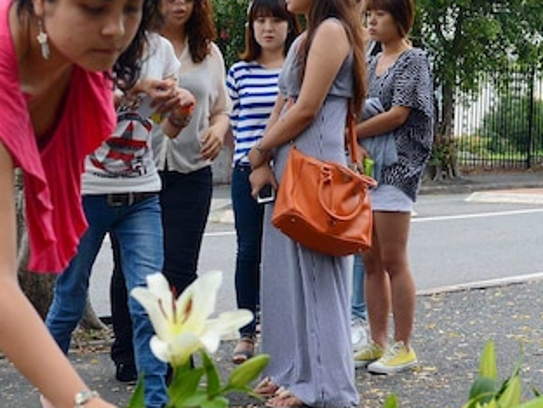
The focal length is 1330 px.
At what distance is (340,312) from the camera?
20.0 feet

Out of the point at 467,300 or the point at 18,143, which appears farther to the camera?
the point at 467,300

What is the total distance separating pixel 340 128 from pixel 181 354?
4.24 metres

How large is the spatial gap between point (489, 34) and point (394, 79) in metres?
17.5

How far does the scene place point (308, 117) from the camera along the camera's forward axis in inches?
239

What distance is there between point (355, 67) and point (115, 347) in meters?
1.76

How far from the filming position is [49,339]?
234cm

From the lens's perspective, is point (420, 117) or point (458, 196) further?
point (458, 196)

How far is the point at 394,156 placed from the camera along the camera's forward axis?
22.7 feet

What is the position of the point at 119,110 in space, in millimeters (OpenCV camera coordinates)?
(-652, -402, 5707)

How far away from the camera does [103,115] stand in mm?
2868

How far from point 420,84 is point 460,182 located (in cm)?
1920

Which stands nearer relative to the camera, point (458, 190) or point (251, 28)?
point (251, 28)

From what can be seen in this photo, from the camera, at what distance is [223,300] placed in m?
9.56

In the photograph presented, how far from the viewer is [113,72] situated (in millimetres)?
2997

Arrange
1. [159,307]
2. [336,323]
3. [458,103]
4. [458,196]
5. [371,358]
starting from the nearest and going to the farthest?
[159,307]
[336,323]
[371,358]
[458,196]
[458,103]

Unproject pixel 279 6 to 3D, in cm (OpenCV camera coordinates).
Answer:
(3, -101, 696)

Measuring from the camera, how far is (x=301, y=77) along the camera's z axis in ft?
20.1

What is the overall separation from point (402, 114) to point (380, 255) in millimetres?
720

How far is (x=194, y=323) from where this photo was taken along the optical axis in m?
2.02

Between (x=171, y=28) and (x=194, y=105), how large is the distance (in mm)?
689

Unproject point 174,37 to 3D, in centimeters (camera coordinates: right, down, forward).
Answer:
(-47, -80, 644)

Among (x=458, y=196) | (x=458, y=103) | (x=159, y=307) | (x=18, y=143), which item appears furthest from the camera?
(x=458, y=103)
